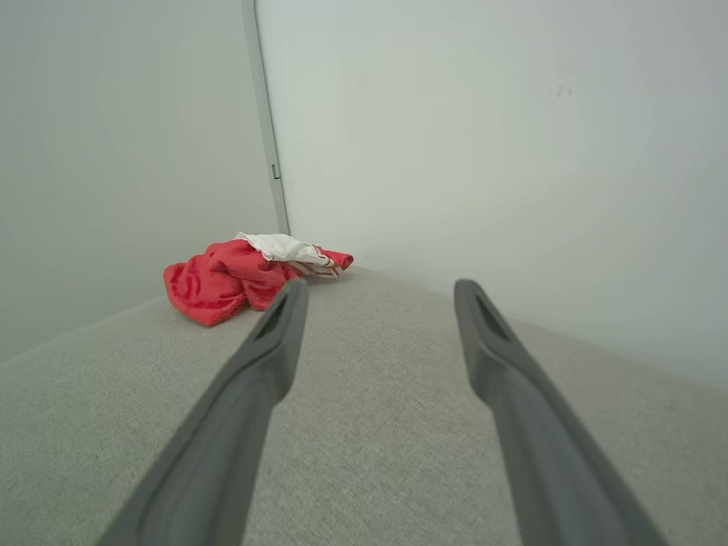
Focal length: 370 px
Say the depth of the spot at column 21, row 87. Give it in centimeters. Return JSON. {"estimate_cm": 57.3}
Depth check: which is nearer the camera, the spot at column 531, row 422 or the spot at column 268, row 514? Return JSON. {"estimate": "spot at column 531, row 422"}
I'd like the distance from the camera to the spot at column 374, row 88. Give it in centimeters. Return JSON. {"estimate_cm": 66.6}
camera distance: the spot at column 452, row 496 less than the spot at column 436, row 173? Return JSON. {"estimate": true}
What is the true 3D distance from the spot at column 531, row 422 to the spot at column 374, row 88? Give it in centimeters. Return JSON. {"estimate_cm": 70.0}
